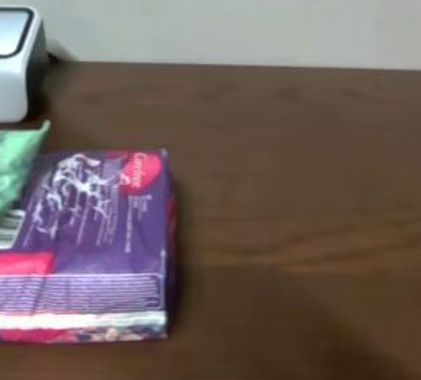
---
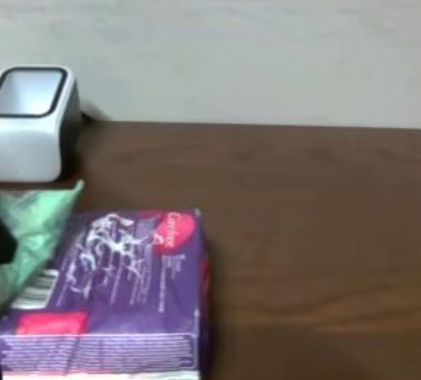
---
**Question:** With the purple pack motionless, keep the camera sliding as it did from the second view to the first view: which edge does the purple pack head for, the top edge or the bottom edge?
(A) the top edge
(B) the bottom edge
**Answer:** (A) the top edge

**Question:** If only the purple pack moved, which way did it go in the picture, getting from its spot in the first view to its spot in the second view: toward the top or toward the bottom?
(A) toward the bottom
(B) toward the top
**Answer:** (A) toward the bottom

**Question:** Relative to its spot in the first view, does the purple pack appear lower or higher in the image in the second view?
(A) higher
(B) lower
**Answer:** (B) lower

